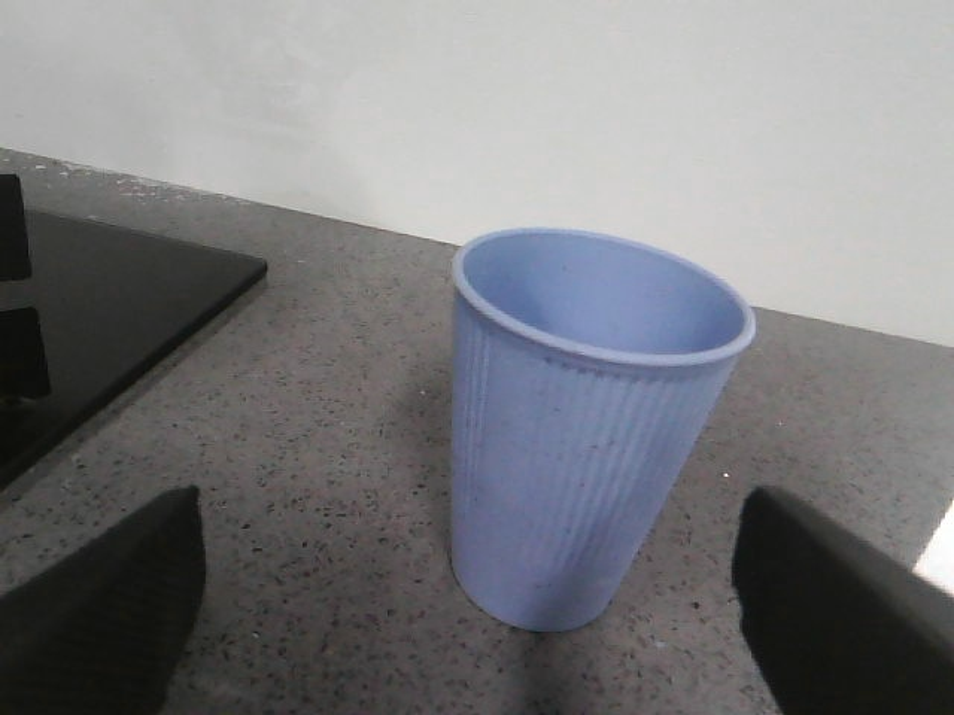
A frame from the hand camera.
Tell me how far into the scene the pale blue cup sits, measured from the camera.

approximately 167 mm

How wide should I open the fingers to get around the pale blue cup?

approximately 65 mm

